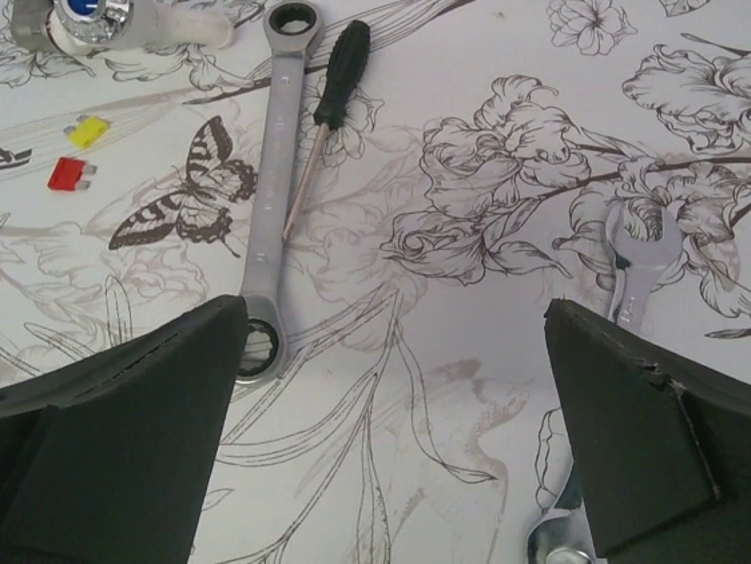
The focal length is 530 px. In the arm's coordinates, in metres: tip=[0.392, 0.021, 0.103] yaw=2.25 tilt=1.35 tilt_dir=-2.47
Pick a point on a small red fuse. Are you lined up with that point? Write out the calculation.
Small red fuse: pixel (68, 173)
Going straight down, the gripper lands at: (388, 385)
Offset right in the image ≈ -0.172 m
Offset up in the image ≈ 0.110 m
Image right, in the arm's axes = (cos(yaw), sin(yaw)) = (cos(2.25), sin(2.25)) = (-0.628, 0.778)
Image up, in the arm's axes = (-sin(yaw), cos(yaw)) = (-0.778, -0.628)
Move = offset right × image right + offset up × image up = -0.172 × (-0.628, 0.778) + 0.110 × (-0.778, -0.628) = (0.022, -0.203) m
Target = tip + move = (0.392, 0.021) + (0.022, -0.203) = (0.414, -0.182) m
Distance to move = √(0.022² + (-0.203)²) = 0.204 m
Lined up (within 0.02 m)? 0.204 ≥ 0.02, so no
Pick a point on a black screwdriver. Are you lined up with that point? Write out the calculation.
Black screwdriver: pixel (348, 62)
Going straight down, the gripper lands at: (388, 385)
Offset right in the image ≈ -0.025 m
Offset up in the image ≈ 0.176 m
Image right, in the arm's axes = (cos(yaw), sin(yaw)) = (cos(2.25), sin(2.25)) = (-0.628, 0.778)
Image up, in the arm's axes = (-sin(yaw), cos(yaw)) = (-0.778, -0.628)
Move = offset right × image right + offset up × image up = -0.025 × (-0.628, 0.778) + 0.176 × (-0.778, -0.628) = (-0.121, -0.130) m
Target = tip + move = (0.392, 0.021) + (-0.121, -0.130) = (0.271, -0.109) m
Distance to move = √((-0.121)² + (-0.130)²) = 0.178 m
Lined up (within 0.02 m)? 0.178 ≥ 0.02, so no
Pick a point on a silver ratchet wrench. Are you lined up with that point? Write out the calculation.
Silver ratchet wrench: pixel (294, 23)
Going straight down, the gripper lands at: (388, 385)
Offset right in the image ≈ -0.061 m
Offset up in the image ≈ 0.220 m
Image right, in the arm's axes = (cos(yaw), sin(yaw)) = (cos(2.25), sin(2.25)) = (-0.628, 0.778)
Image up, in the arm's axes = (-sin(yaw), cos(yaw)) = (-0.778, -0.628)
Move = offset right × image right + offset up × image up = -0.061 × (-0.628, 0.778) + 0.220 × (-0.778, -0.628) = (-0.133, -0.186) m
Target = tip + move = (0.392, 0.021) + (-0.133, -0.186) = (0.259, -0.165) m
Distance to move = √((-0.133)² + (-0.186)²) = 0.229 m
Lined up (within 0.02 m)? 0.229 ≥ 0.02, so no
